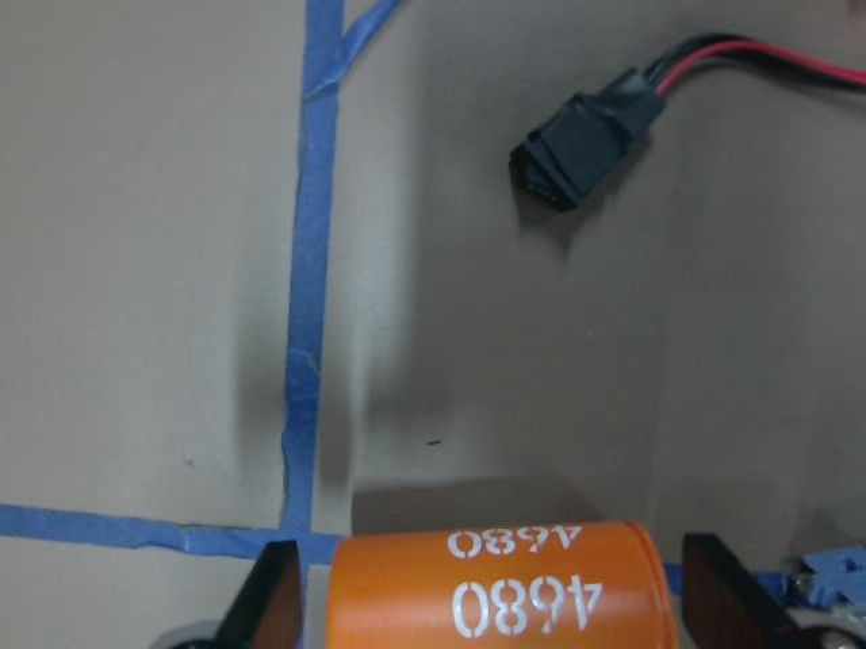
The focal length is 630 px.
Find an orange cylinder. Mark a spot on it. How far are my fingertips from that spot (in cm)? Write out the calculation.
Where the fingertips would meet: at (485, 551), depth ~ 16.0 cm
Orange cylinder: at (494, 568), depth ~ 15.1 cm
Forward = object depth - fingertip depth = 15.1 - 16.0 = -0.9 cm
Right of the fingertips ~ 0.1 cm
Down from the fingertips ~ 0.1 cm
Straight-line distance = sqrt(forward**2 + right**2 + down**2) = sqrt((-0.9)**2 + 0.1**2 + 0.1**2) = 0.9 cm
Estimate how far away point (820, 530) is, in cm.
18.4
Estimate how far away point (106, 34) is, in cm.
16.5
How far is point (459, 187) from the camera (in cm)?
17.0
